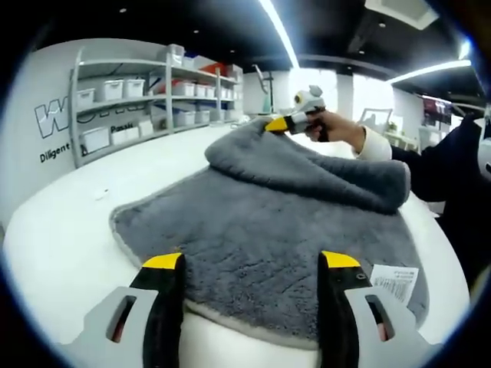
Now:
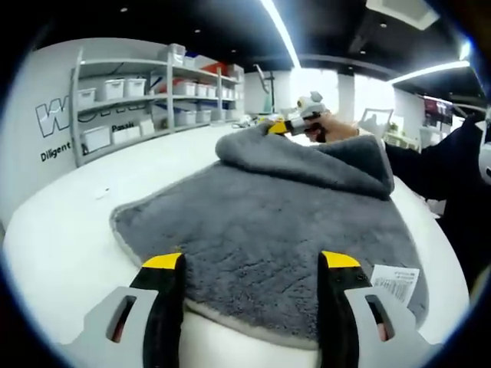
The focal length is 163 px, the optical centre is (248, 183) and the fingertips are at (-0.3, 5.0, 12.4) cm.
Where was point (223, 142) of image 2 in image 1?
[218, 145]
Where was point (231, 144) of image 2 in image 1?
[226, 146]
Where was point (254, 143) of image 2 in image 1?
[250, 144]
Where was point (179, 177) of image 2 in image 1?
[179, 177]
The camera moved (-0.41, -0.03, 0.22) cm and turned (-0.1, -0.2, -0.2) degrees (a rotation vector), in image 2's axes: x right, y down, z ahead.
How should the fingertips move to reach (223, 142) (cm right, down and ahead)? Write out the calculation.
In image 1: (218, 145)
Lens distortion: small
Corrected for the turn = (218, 145) rotated by (0.1, 0.2, 0.2) degrees = (219, 145)
Disparity in x = 219 - 223 = -4 px, too small to triangulate
Estimated depth ≈ 34.2 cm
Right of the camera ≈ -5.4 cm
Down from the camera ≈ -8.7 cm
Offset = (right, down, depth) - fingertips = (-5.4, -8.7, 34.2) - (-0.3, 5.0, 12.4) = (-5.1, -13.7, 21.8) cm
Would the fingertips close on that exact spot? no
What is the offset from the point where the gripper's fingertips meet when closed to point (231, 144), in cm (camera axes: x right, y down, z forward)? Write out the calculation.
In image 1: (226, 146)
Lens distortion: small
Corrected for the turn = (226, 146) rotated by (0.1, 0.2, 0.2) degrees = (227, 146)
Disparity in x = 227 - 231 = -4 px, too small to triangulate
Estimated depth ≈ 33.7 cm
Right of the camera ≈ -3.6 cm
Down from the camera ≈ -8.2 cm
Offset = (right, down, depth) - fingertips = (-3.6, -8.2, 33.7) - (-0.3, 5.0, 12.4) = (-3.3, -13.2, 21.3) cm
Would the fingertips close on that exact spot? no
